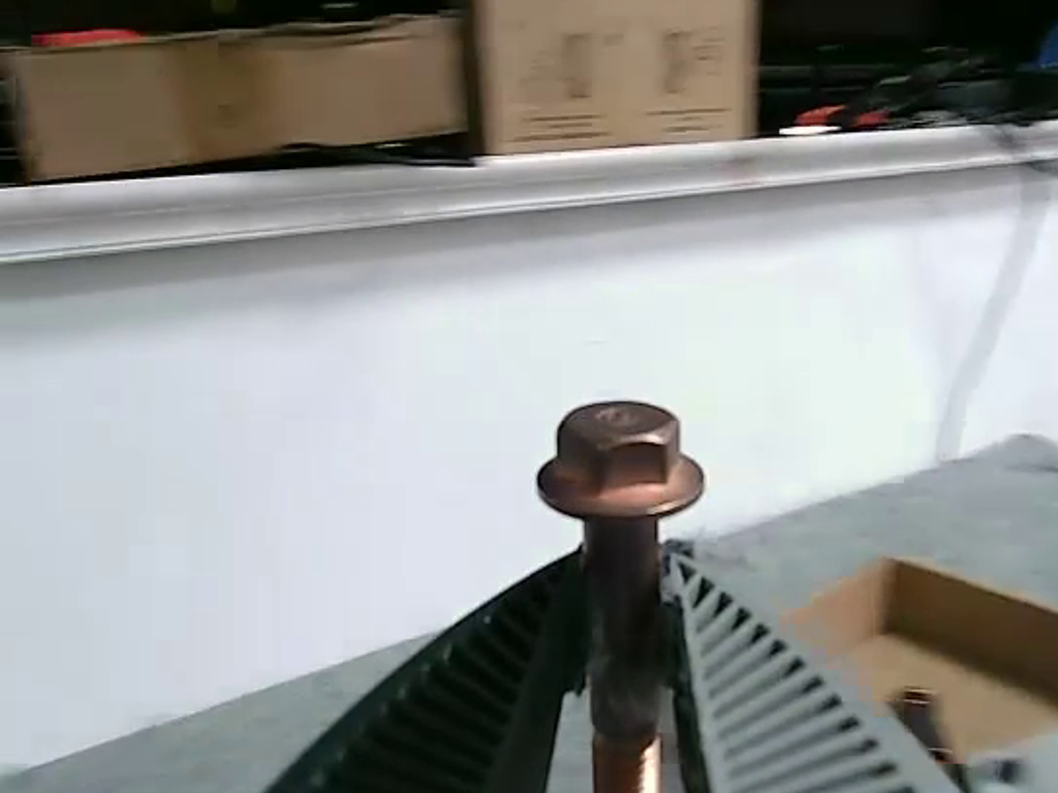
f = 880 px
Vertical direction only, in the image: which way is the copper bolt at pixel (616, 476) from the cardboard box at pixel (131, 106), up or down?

down

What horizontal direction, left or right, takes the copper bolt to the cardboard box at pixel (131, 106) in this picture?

left

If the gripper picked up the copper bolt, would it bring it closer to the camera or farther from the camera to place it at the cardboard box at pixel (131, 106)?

farther

